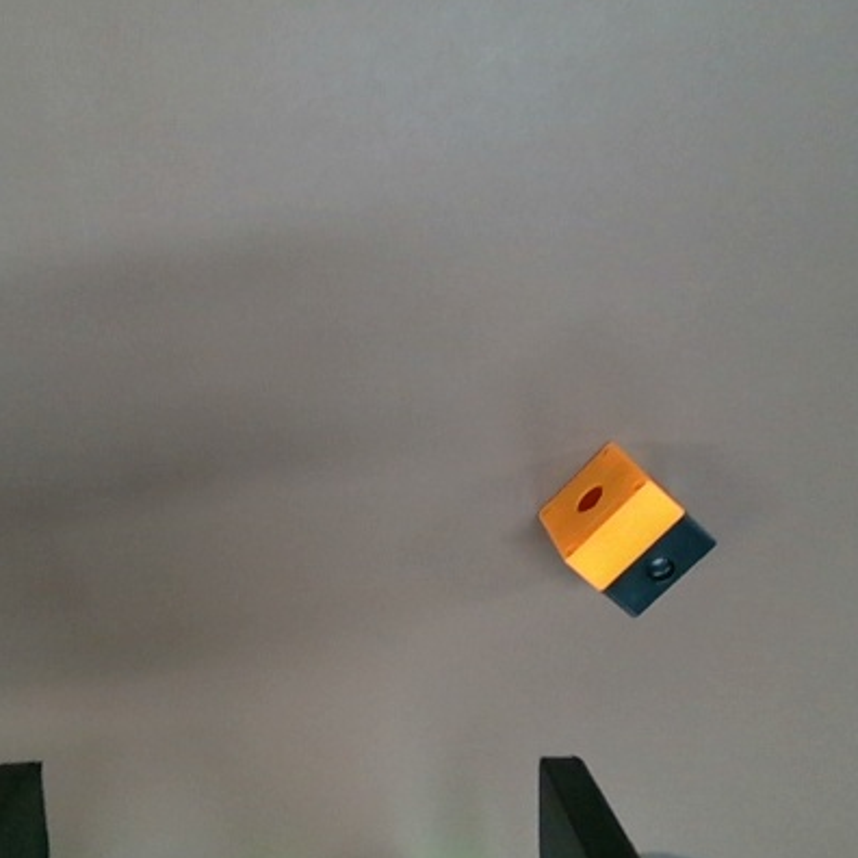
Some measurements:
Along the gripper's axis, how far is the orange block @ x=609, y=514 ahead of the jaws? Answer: approx. 0.349 metres
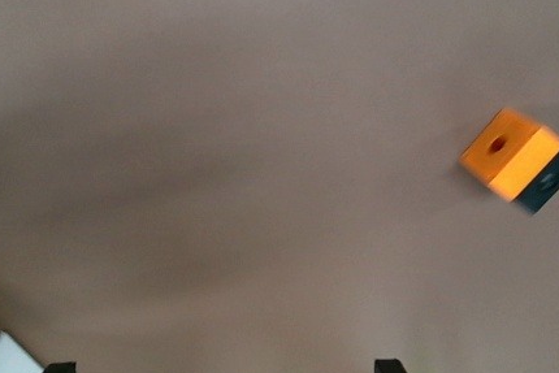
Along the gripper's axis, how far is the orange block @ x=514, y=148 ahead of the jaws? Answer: approx. 0.338 metres
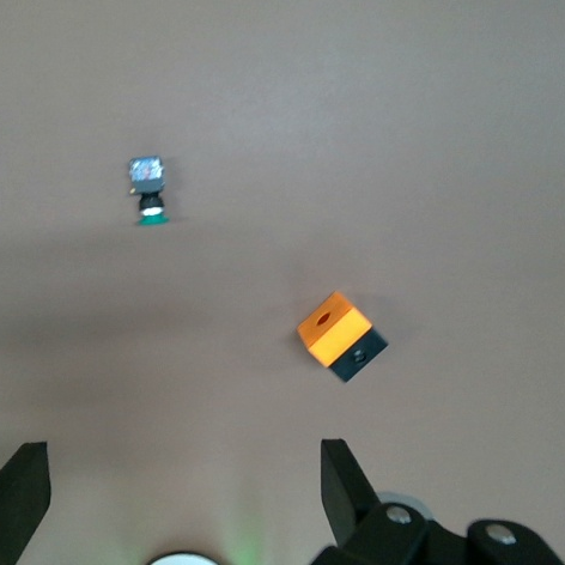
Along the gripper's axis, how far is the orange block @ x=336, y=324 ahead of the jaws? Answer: approx. 0.368 metres
